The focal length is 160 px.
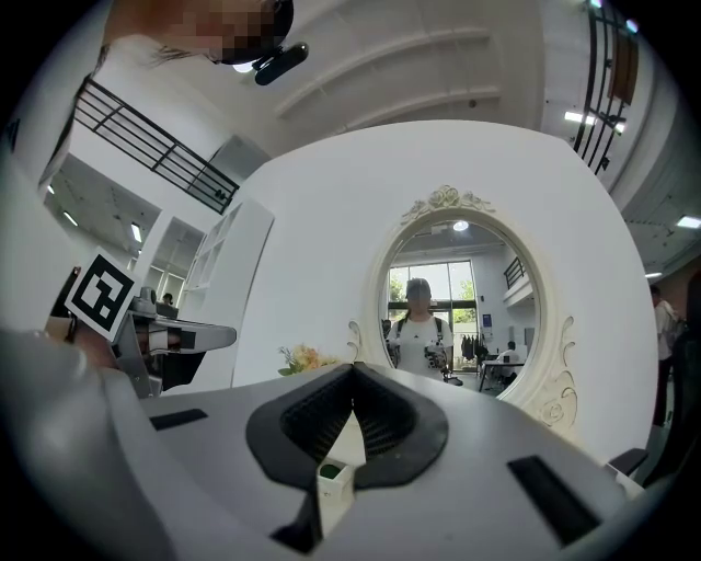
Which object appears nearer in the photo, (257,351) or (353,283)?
(353,283)

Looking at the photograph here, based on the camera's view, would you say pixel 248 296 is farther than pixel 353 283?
Yes

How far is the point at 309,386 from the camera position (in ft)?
0.25

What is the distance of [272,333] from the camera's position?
0.70 meters

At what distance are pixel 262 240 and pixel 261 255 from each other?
0.364 ft

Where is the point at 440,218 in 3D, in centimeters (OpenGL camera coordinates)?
(29.9, 20.9, -48.7)

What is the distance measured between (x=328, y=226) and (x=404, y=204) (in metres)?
0.36

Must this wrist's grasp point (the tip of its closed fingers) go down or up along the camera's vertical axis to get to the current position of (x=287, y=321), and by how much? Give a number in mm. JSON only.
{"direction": "down", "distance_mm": 115}

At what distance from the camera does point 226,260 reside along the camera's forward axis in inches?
32.12

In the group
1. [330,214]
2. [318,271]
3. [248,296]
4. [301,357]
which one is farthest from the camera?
[248,296]

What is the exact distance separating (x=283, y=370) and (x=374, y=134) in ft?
4.74

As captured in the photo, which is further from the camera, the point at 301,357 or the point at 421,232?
the point at 421,232

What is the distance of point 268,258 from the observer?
3.090ft

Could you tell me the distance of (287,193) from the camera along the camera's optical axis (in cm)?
117.9

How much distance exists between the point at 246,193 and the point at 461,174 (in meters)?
2.63

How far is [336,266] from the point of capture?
2.079 feet

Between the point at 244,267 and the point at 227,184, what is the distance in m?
3.34

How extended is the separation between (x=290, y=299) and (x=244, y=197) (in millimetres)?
2212

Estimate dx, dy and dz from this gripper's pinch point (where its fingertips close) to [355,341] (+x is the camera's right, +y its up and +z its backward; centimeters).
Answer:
(2.2, -11.8, -35.7)

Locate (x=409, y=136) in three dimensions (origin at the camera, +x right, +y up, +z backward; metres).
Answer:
(0.342, 0.845, -0.749)

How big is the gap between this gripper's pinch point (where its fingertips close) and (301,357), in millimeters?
396

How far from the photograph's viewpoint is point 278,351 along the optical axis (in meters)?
0.64

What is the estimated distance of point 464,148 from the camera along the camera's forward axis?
0.54m

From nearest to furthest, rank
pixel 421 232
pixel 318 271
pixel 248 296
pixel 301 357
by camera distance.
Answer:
pixel 301 357
pixel 421 232
pixel 318 271
pixel 248 296

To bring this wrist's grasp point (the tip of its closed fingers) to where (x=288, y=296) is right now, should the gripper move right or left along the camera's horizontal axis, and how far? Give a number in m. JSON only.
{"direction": "left", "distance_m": 0.270}

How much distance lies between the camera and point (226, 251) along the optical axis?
0.82 metres

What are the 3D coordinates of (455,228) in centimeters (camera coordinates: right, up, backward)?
(34.0, 17.4, -47.2)
